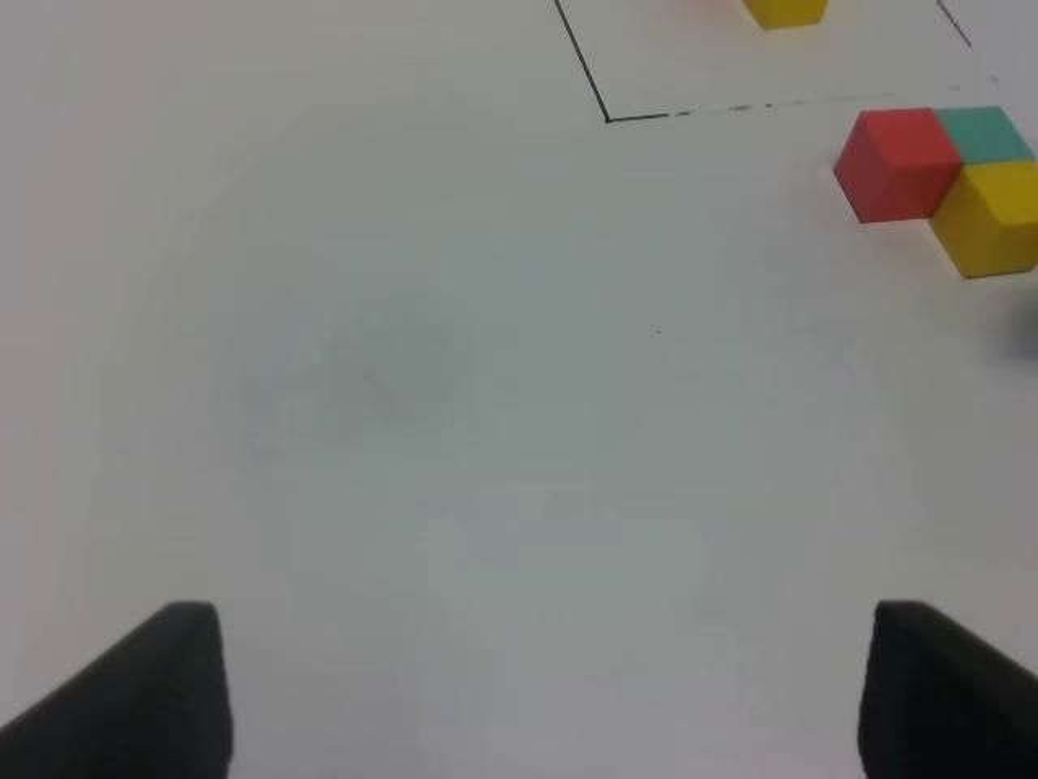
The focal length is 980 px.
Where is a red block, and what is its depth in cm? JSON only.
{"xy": [899, 166], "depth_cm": 45.4}
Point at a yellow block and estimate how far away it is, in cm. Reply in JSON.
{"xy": [985, 223], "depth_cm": 44.6}
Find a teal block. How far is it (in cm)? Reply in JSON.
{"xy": [985, 137], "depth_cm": 46.6}
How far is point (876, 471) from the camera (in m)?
0.398
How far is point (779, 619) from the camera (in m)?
0.359
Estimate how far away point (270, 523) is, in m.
0.367
